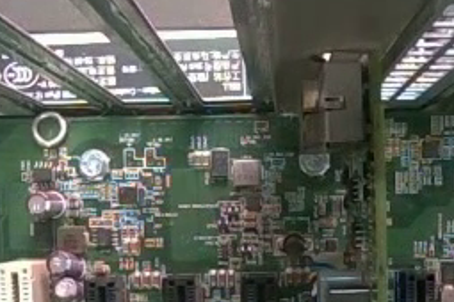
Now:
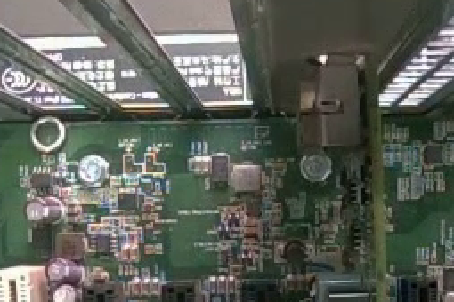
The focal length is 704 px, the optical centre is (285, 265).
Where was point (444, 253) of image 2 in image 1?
[441, 246]
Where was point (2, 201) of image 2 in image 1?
[4, 196]
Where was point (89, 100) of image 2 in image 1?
[91, 95]
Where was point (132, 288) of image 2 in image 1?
[133, 281]
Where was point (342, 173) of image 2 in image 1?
[344, 171]
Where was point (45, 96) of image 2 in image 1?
[47, 91]
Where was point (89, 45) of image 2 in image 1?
[91, 41]
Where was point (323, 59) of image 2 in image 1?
[326, 56]
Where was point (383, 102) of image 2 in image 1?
[383, 97]
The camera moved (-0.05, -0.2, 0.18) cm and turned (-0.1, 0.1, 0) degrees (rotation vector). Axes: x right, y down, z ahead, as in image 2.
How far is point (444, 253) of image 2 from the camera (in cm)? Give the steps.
In image 1: (441, 246)
Lens distortion: small
With the camera's turn undone = (441, 246) rotated by (0.1, -0.1, 0) degrees = (440, 245)
Shift in y = 245 - 253 = -8 px, too small to triangulate
Estimated depth: about 18.6 cm
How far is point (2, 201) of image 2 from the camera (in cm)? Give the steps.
In image 1: (4, 196)
Lens distortion: small
With the camera's turn undone = (4, 196) rotated by (0.1, -0.1, 0) degrees = (3, 195)
Shift in y = 195 - 201 = -6 px, too small to triangulate
Estimated depth: about 18.4 cm
